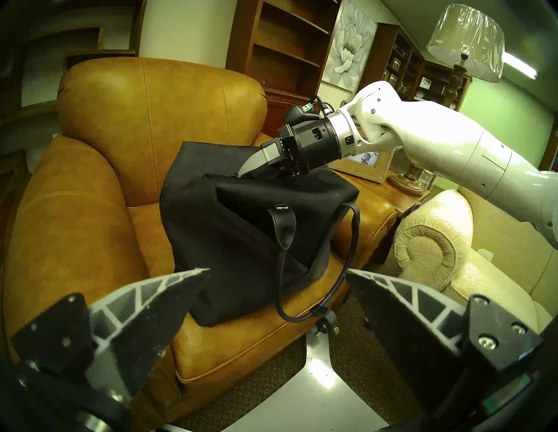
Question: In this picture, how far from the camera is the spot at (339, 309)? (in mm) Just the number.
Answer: 1070

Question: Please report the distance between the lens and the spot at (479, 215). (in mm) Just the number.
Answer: 977

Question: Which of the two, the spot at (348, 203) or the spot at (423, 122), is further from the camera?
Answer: spot at (348, 203)

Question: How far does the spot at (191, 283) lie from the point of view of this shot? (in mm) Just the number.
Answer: 93

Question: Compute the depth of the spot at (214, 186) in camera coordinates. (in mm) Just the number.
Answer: 273

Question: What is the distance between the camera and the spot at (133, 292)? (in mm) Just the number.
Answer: 69

